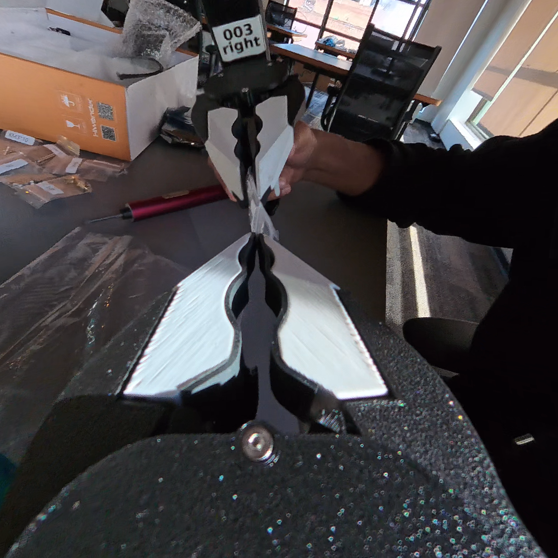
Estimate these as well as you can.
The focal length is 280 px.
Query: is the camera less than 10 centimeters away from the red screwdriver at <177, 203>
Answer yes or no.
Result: no
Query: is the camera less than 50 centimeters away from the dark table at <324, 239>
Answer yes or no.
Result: yes
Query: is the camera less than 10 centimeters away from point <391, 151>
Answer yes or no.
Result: no
